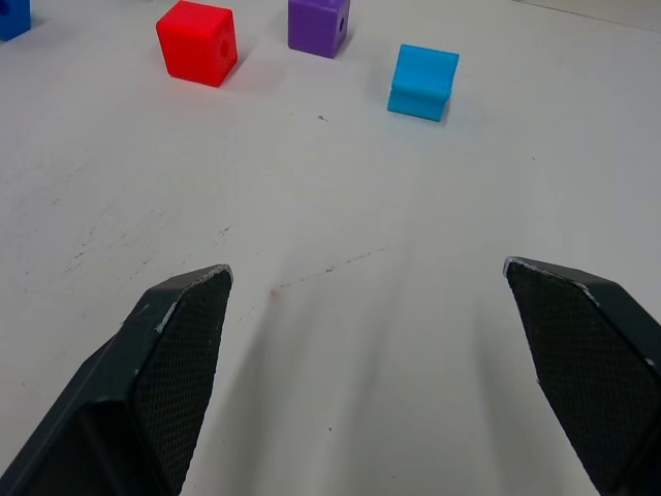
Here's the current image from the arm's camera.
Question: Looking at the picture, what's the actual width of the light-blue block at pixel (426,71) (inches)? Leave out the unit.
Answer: 1.1

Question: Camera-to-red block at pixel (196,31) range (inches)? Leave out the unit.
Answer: 7.5

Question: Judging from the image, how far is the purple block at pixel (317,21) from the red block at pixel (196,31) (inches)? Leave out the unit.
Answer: 2.6

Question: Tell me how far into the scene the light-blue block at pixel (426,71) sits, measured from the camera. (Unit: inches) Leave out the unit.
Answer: 7.7

